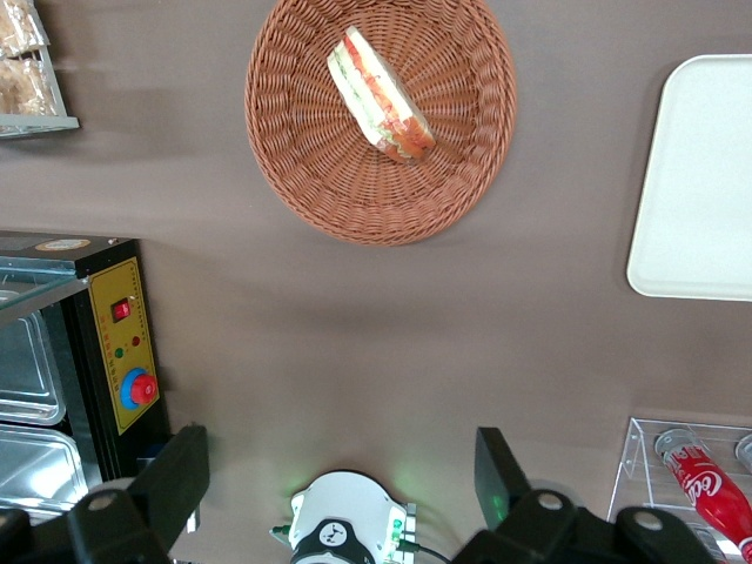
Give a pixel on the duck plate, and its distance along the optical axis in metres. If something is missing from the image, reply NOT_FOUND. NOT_FOUND
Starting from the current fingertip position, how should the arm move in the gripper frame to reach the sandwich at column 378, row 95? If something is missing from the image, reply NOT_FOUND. 0.014m right, 0.188m up and 0.304m forward
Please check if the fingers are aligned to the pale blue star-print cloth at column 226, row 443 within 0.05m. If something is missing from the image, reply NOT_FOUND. NOT_FOUND
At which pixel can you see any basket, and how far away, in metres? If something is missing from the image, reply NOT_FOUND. column 351, row 200, 0.562m
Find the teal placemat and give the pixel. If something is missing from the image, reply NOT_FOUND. NOT_FOUND
